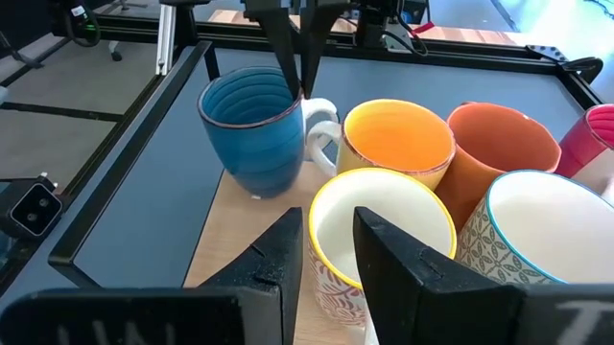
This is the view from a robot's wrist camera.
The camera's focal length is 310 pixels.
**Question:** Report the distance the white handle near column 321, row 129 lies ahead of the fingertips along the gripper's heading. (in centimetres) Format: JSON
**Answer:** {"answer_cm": 17.6}

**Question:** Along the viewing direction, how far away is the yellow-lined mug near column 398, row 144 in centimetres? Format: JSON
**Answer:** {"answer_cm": 27.6}

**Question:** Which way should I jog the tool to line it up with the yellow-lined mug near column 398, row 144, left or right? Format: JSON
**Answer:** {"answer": "right"}

